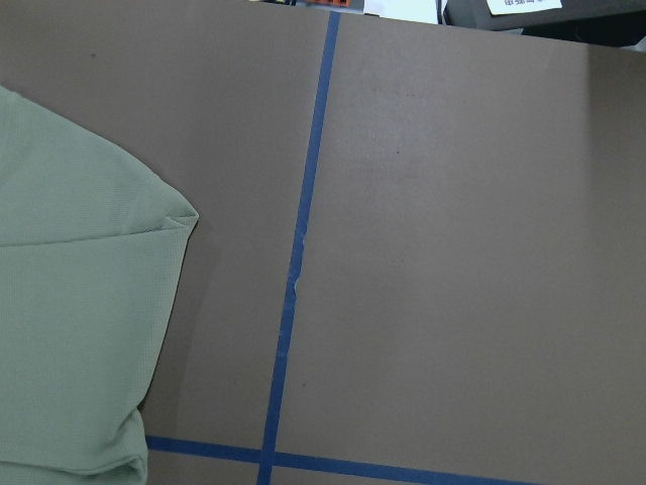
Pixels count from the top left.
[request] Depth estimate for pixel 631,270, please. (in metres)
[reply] roughly 0.401 metres
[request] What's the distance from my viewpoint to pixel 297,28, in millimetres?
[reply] roughly 442 millimetres
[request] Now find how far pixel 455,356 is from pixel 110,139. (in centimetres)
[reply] roughly 35.0 centimetres
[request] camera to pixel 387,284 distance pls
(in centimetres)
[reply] roughly 39.1 centimetres
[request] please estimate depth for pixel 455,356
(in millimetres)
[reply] roughly 380 millimetres
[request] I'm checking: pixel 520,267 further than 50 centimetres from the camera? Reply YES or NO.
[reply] NO
